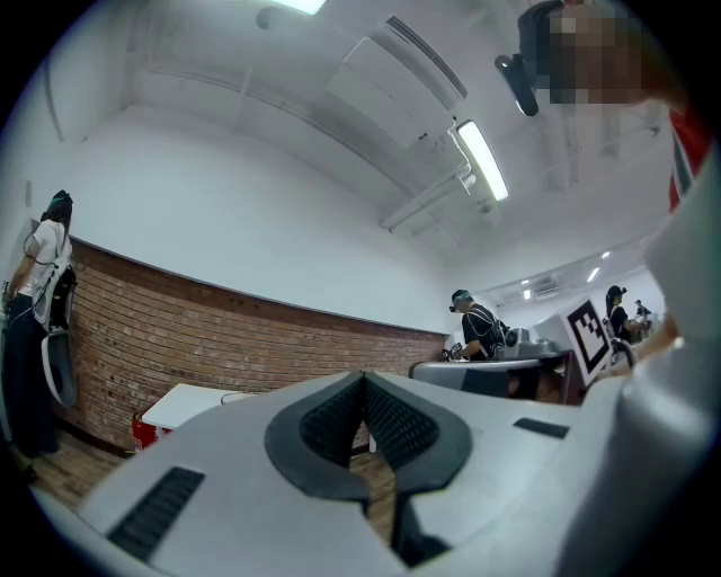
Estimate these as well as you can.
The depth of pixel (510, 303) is 11 feet.
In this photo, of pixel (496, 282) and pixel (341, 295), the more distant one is pixel (496, 282).
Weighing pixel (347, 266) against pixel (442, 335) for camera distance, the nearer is pixel (347, 266).
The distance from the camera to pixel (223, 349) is 3 feet.
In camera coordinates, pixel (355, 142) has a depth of 6 feet.
